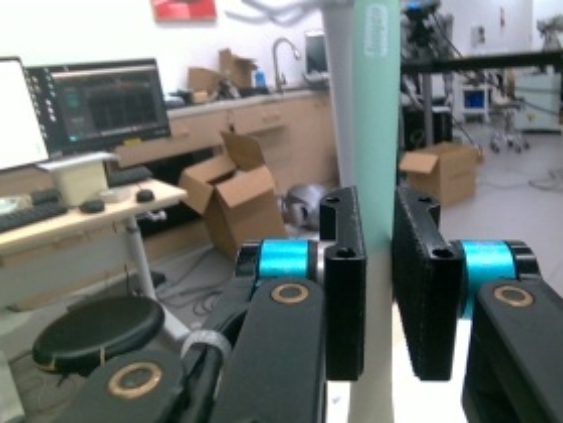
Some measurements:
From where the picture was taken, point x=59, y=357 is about 1.08 m away.
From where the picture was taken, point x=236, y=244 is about 2.27 m away.
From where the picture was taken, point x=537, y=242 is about 2.28 m away.
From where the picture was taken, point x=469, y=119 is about 5.16 m away.
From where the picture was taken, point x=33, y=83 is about 1.60 m away.
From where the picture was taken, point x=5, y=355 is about 1.90 m away.
